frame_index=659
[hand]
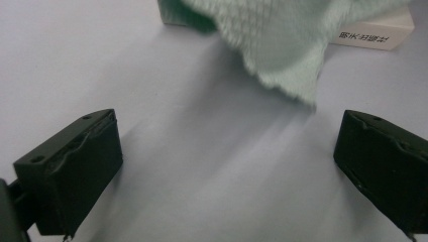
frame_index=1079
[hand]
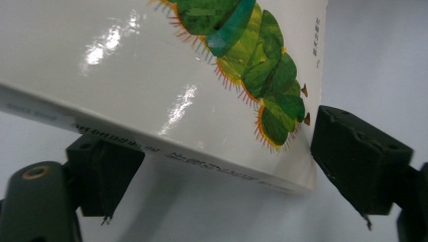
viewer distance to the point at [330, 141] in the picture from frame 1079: 84 mm
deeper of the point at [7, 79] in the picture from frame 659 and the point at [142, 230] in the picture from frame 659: The point at [7, 79] in the picture from frame 659
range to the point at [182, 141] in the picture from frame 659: 99 mm
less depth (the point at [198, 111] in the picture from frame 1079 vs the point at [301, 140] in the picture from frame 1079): The point at [198, 111] in the picture from frame 1079
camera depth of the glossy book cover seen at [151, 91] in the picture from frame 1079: 58 mm
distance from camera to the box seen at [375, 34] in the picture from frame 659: 111 mm
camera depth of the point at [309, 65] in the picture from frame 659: 99 mm
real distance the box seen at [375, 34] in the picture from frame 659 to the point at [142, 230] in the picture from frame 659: 143 mm
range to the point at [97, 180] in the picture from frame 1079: 66 mm
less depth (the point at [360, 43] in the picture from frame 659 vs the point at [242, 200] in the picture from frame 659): The point at [242, 200] in the picture from frame 659
